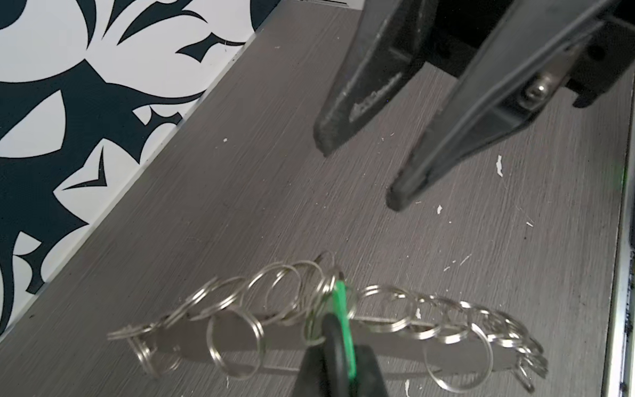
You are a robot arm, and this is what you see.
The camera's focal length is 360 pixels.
Could you check if the surface at (96, 322) is closer to the camera than 0.9 metres?
Yes

how far away is the surface at (360, 251) from the surface at (96, 322)
Use a full sentence.
The segment joining the surface at (96, 322) and the surface at (360, 251) has a length of 0.382 metres.

Find the distance between the surface at (40, 167) and the surface at (30, 390). Use a full sentence.
From the surface at (40, 167) to the surface at (30, 390) it is 0.282 metres.

depth from camera for the surface at (77, 102)
Use a full sentence.
The estimated depth of the surface at (77, 102) from the camera is 0.564 metres.

Not the pixel distance, the real one: how far is the surface at (18, 371) from the surface at (77, 102)? Use a full sentence.
The surface at (18, 371) and the surface at (77, 102) are 0.357 metres apart.

Need to know if the surface at (336, 135) is further from the camera than the surface at (360, 251).
No

